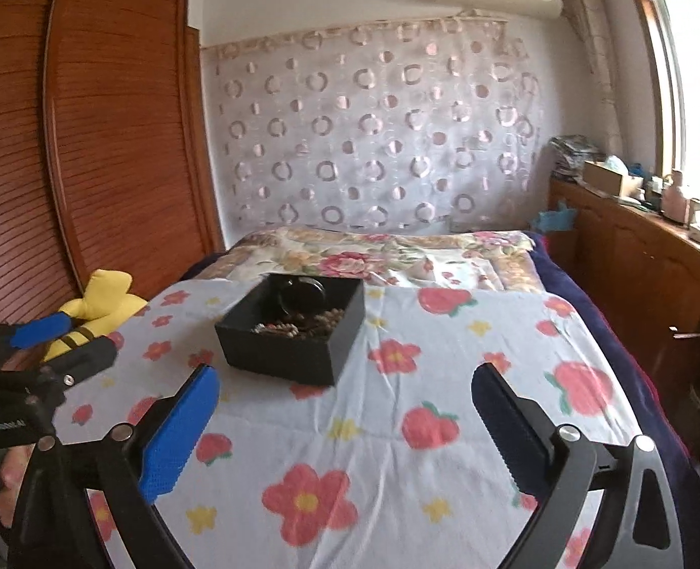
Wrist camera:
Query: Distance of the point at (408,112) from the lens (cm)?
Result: 178.6cm
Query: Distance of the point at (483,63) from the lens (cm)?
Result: 152.4cm
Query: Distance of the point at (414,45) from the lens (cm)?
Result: 155.8cm
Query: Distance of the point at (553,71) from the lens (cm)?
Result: 142.5cm
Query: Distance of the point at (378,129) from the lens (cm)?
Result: 187.1cm
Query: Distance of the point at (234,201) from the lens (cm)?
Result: 224.1cm
